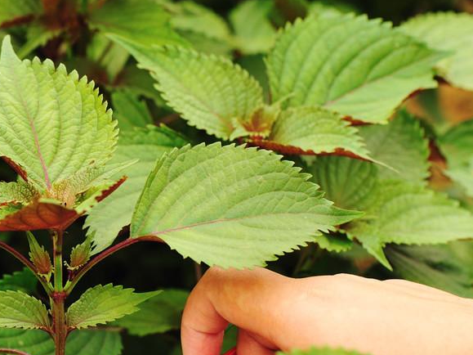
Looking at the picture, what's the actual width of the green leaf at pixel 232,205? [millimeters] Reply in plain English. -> From the image, the width of the green leaf at pixel 232,205 is estimated at 51 millimeters.
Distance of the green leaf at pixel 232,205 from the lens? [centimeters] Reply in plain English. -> Seen from the camera, the green leaf at pixel 232,205 lies at a depth of 48.8 centimeters.
